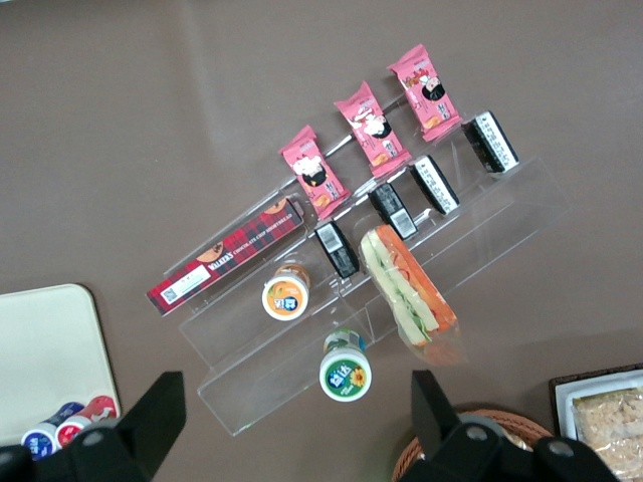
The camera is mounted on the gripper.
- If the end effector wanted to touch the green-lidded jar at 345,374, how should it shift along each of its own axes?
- Right 0.029 m, down 0.119 m and forward 0.241 m.
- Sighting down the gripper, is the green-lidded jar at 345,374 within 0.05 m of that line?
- No.
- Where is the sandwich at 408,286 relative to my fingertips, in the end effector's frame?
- Right 0.096 m, down 0.028 m and forward 0.257 m.
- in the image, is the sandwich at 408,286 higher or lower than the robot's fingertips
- Higher.
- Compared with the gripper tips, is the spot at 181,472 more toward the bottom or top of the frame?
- Bottom.
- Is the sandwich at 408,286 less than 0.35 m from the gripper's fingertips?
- Yes.
